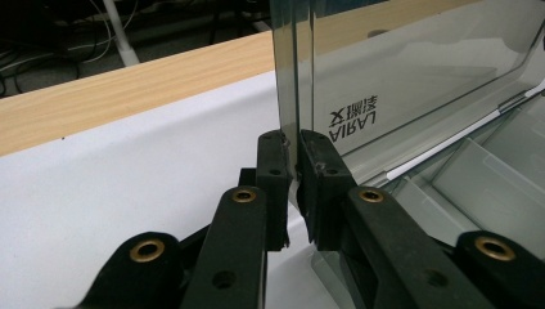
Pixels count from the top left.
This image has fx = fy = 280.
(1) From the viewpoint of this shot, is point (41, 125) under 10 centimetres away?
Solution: no
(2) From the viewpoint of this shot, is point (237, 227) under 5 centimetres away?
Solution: no
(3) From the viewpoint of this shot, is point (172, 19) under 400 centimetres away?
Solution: yes
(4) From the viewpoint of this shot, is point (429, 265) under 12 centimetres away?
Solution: yes
